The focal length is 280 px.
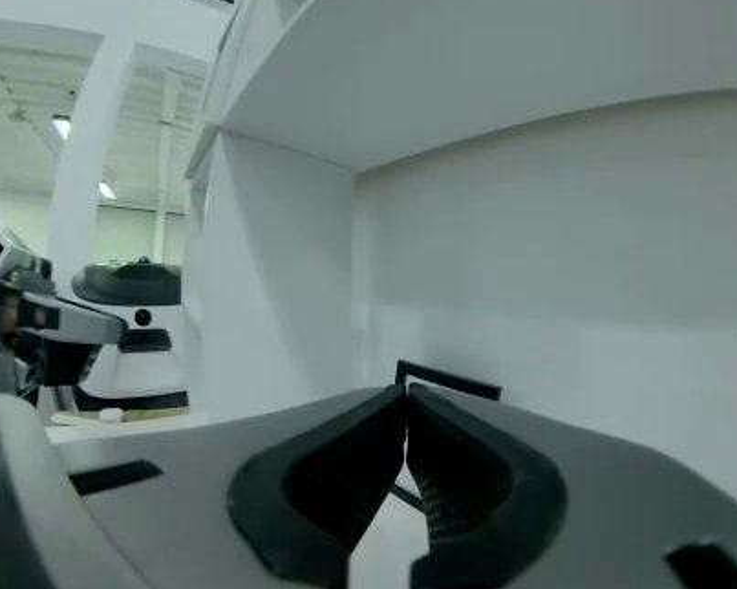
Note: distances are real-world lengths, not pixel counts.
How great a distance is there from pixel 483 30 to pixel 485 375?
365 mm

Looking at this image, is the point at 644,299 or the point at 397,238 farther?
the point at 397,238

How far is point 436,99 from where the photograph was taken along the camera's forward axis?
0.204 m

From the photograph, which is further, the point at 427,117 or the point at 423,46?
the point at 427,117

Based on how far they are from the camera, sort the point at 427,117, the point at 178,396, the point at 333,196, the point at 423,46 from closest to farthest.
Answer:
the point at 423,46, the point at 427,117, the point at 333,196, the point at 178,396

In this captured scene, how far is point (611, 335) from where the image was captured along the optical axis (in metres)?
0.221

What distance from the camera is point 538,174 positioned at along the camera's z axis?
0.843 ft

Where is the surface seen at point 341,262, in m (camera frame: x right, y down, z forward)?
(-0.041, -0.047, 0.412)

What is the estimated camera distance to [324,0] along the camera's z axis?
0.108 metres

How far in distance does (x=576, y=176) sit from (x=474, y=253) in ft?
0.518

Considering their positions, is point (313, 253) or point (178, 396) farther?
point (178, 396)

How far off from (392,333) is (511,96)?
15.02 inches

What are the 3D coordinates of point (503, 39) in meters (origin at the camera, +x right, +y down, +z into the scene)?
(0.085, -0.166, 0.120)

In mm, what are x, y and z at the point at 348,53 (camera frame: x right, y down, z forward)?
(-21, -171, 155)

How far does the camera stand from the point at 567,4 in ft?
0.259

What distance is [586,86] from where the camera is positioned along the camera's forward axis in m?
0.144

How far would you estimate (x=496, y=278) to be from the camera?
32.0cm

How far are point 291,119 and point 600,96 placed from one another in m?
0.312

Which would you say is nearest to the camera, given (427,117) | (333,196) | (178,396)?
(427,117)

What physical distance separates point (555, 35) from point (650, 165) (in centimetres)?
17.3

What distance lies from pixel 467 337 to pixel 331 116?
1.040 ft

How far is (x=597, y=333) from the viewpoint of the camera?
0.233m

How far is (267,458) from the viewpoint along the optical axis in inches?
2.54
